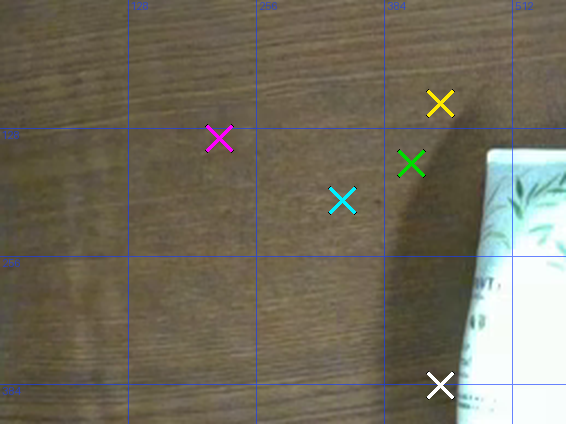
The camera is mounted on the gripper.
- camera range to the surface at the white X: 13.5 inches.
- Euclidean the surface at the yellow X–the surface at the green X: 1.4 inches.
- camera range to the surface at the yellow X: 14.2 inches.
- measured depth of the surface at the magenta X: 14.8 inches.
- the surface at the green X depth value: 14.1 inches.
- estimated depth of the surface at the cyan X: 14.2 inches.
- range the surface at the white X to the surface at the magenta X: 6.5 inches.
